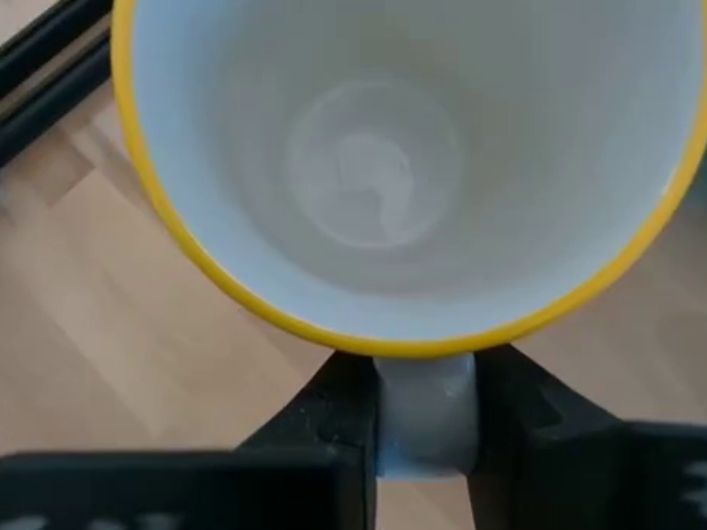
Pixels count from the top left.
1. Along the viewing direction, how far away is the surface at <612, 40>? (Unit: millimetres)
Roughly 87 mm
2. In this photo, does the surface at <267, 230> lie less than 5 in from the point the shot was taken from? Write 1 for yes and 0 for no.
1
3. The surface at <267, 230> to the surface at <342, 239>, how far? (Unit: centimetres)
Roughly 2.2 cm
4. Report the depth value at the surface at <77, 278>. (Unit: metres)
Roughly 0.350 m
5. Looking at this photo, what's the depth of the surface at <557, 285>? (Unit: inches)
Roughly 2.9 in
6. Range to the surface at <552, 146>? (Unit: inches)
Roughly 4.0 in
